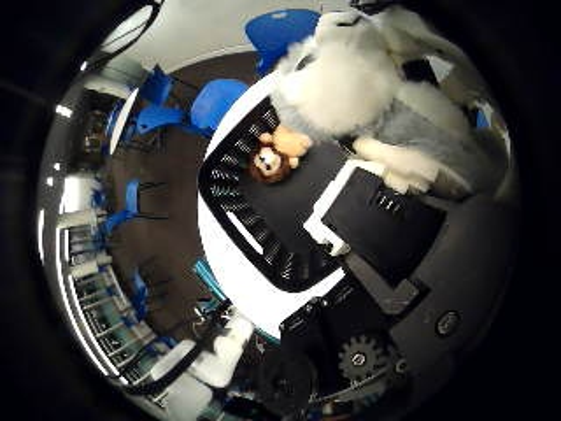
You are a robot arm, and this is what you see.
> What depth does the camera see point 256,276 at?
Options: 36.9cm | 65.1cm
36.9cm
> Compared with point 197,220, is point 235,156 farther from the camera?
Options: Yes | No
No
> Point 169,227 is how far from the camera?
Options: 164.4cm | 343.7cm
164.4cm
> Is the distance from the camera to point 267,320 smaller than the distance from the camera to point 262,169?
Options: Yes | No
No
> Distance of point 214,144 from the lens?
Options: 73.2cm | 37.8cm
37.8cm
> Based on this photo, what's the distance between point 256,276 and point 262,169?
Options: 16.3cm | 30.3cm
30.3cm
